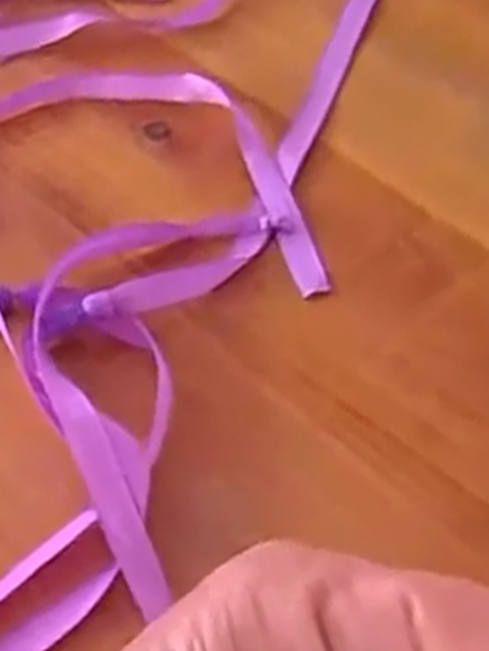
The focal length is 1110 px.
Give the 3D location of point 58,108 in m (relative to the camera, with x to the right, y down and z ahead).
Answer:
(-0.063, -0.074, 0.375)

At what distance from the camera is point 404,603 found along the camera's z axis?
0.521 ft

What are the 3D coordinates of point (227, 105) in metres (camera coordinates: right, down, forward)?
(-0.006, -0.074, 0.370)

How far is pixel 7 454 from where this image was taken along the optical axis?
0.288 m

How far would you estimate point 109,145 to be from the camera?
366 millimetres

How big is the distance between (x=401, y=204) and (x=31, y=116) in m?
0.129

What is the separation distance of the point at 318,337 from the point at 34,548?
99 mm

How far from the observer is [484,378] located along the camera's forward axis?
30.8 centimetres

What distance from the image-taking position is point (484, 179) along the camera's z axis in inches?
13.81

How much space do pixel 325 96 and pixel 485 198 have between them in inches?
2.66

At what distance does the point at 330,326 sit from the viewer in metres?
0.320

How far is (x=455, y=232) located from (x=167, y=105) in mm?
106

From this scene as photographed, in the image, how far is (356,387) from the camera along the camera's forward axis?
30.8cm

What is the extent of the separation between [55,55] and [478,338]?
0.182m

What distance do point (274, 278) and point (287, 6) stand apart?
0.142 m

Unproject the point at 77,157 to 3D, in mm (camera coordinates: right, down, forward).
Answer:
(-56, -56, 365)

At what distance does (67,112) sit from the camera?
373 millimetres

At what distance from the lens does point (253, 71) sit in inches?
15.97
